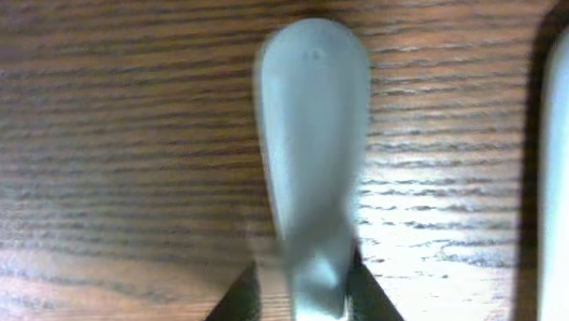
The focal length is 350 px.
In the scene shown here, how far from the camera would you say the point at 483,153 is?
82 millimetres

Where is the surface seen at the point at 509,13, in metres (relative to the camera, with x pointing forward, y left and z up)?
(0.071, -0.047, 0.031)

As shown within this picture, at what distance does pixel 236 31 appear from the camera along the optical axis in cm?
7.3

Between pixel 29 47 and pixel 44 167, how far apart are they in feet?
0.090

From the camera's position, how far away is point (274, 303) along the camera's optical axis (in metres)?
0.100

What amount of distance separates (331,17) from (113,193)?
66 mm

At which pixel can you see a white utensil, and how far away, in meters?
[312,126], 0.072 meters

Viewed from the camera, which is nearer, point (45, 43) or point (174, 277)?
point (45, 43)

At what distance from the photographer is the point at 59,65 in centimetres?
7.6

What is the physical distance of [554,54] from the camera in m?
0.070

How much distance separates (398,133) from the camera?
81 mm

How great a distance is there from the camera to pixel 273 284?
97 mm

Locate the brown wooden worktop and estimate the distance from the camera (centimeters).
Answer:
[82, 126], 8.0 centimeters

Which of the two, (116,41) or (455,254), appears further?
(455,254)

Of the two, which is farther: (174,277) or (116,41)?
(174,277)

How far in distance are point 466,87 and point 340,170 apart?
0.034m

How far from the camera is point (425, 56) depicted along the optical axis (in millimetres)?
74

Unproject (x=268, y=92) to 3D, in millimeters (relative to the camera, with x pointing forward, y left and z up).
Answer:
(73, 3, 14)

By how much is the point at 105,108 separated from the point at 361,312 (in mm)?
70
